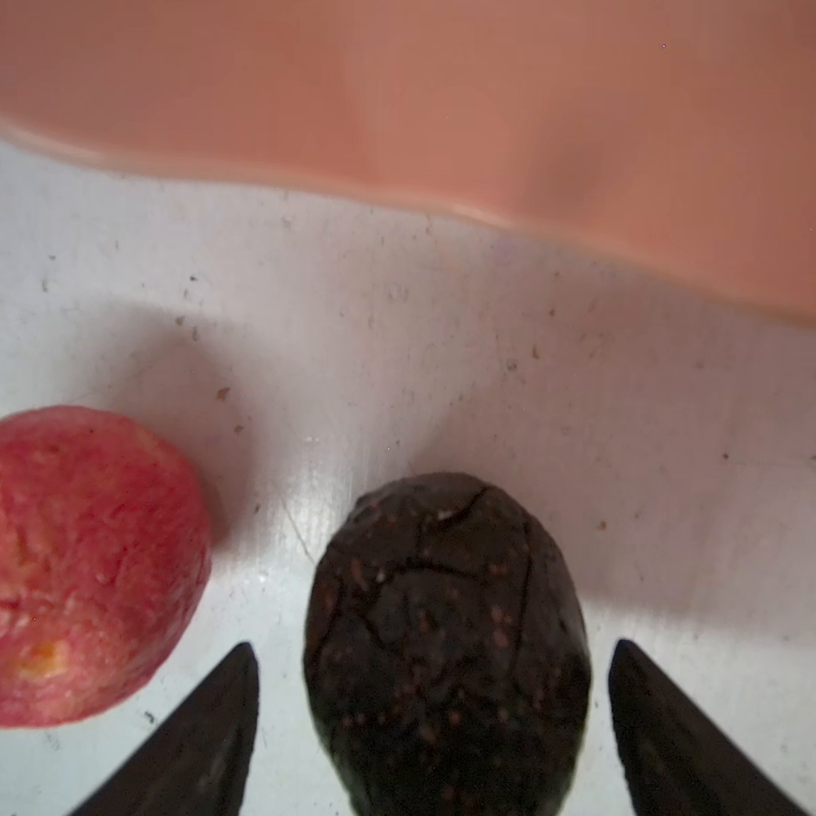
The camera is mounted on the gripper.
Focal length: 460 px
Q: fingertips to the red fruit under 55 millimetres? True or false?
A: false
